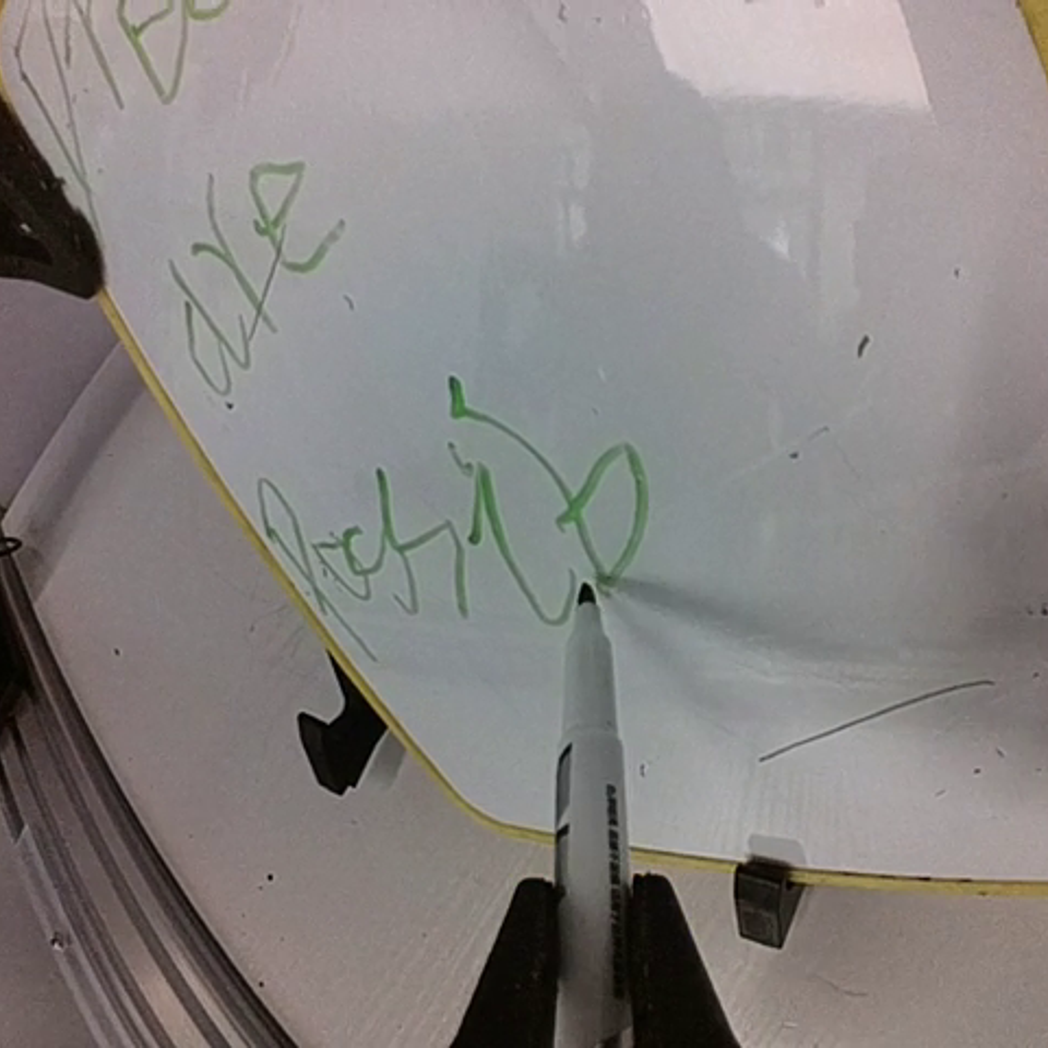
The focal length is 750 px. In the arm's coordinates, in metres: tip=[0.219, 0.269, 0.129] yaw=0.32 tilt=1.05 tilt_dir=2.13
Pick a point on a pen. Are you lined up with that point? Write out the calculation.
Pen: pixel (588, 745)
Spot straight below the gripper: (614, 903)
Gap right in the image ≈ -0.004 m
Gap up in the image ≈ 0.023 m
Image right, in the arm's axes = (cos(yaw), sin(yaw)) = (cos(0.32), sin(0.32)) = (0.949, 0.315)
Image up, in the arm's axes = (-sin(yaw), cos(yaw)) = (-0.315, 0.949)
Move = gap right × image right + gap up × image up = -0.004 × (0.949, 0.315) + 0.023 × (-0.315, 0.949) = (-0.011, 0.021) m
New position = tip + move = (0.219, 0.269) + (-0.011, 0.021) = (0.208, 0.290) m
Distance to move = √((-0.011)² + 0.021²) = 0.024 m
Lined up (within 0.02 m)? 0.024 ≥ 0.02, so no
